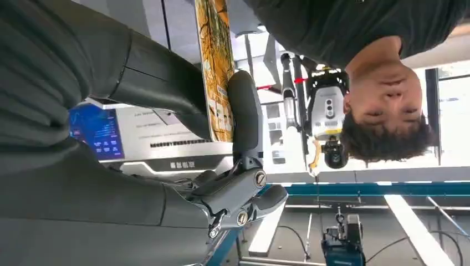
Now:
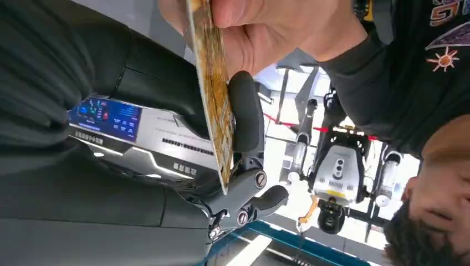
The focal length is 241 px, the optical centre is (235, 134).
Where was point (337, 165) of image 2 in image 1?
[327, 106]
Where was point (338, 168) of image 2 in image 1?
[329, 108]
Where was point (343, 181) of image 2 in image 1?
[337, 118]
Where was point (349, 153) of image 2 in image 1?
[334, 91]
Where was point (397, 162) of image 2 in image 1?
hidden
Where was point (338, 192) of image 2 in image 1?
[335, 129]
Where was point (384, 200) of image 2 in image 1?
hidden
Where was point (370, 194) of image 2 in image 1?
hidden
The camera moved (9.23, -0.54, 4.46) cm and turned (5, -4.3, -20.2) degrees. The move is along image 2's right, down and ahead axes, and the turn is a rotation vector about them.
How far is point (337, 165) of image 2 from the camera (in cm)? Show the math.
Same point in image 1: (327, 106)
Lens distortion: small
Without the rotation = (327, 106) rotated by (-5, 4.3, 20.2) degrees = (348, 164)
Shift in x = 348 - 337 = 11 px
Pixels from centre = 348 - 235 = 113 px
Depth = (focal length * move right - pixels from centre * move ahead) / shift = (241 * 9.23 - 113 * 4.46) / 11 = (2224.43 - 503.98) / 11 = 1720.45 / 11 = 156.4 cm
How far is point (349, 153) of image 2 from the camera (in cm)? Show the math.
Same point in image 1: (334, 91)
Lens distortion: small
Without the rotation = (334, 91) rotated by (-5, 4.3, 20.2) degrees = (360, 152)
Shift in x = 360 - 349 = 11 px
Pixels from centre = 360 - 235 = 125 px
Depth = (focal length * move right - pixels from centre * move ahead) / shift = (241 * 9.23 - 125 * 4.46) / 11 = (2224.43 - 557.5) / 11 = 1666.93 / 11 = 151.5 cm
